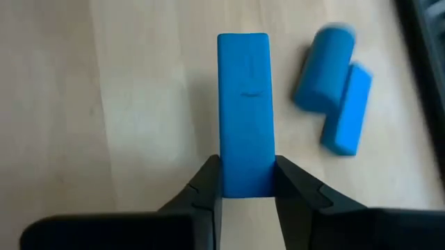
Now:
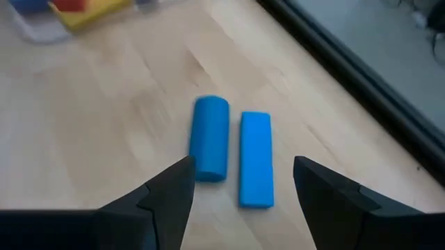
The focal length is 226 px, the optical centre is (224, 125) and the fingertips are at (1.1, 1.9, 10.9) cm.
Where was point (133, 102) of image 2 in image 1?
out of view
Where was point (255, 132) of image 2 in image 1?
[358, 89]
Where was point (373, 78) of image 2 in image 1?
out of view
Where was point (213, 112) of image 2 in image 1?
[337, 46]
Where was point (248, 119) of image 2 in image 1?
[355, 74]
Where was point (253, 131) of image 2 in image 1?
[356, 87]
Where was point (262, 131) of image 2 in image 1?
[363, 90]
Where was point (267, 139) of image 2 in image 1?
[364, 99]
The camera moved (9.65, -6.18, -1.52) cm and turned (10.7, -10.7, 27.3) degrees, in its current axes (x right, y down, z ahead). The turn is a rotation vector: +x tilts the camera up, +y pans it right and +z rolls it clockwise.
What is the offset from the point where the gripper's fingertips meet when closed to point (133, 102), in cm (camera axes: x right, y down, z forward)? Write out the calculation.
Match in image 1: out of view, so can't triangulate
Depth ≈ 20.3 cm
Right of the camera = (x − centre x) × depth / focal length = (133 − 224) × 20.3 / 226 = -8.2 cm
Down from the camera = (y − centre y) × depth / focal length = (102 − 125) × 20.3 / 226 = -2.1 cm
Offset = (right, down, depth) − fingertips = (-8.2, -2.1, 20.3) − (1.1, 1.9, 10.9) = (-9.3, -4.0, 9.4) cm
If I closed now, would that point be between the fingertips? no
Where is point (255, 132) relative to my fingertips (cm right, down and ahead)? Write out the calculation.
Match in image 1: (358, 89)
Lens distortion: small
With the camera's turn undone = (358, 89) rotated by (-10.7, 10.7, -27.3) degrees = (388, 55)
Parallax in x = 388 − 255 = 133 px
Pixels from centre = 388 − 224 = 164 px
Depth = (focal length × move right − pixels from centre × move ahead) / parallax = (226 × 9.65 − 164 × (-1.52)) / 133 = (2180.9 − (-249.28)) / 133 = 2430.18 / 133 = 18.3 cm
Right of the camera = (x − centre x) × depth / focal length = (255 − 224) × 18.3 / 226 = 2.5 cm
Down from the camera = (y − centre y) × depth / focal length = (132 − 125) × 18.3 / 226 = 0.6 cm
Offset = (right, down, depth) − fingertips = (2.5, 0.6, 18.3) − (1.1, 1.9, 10.9) = (1.4, -1.3, 7.4) cm
If I closed now, would that point be between the fingertips? no
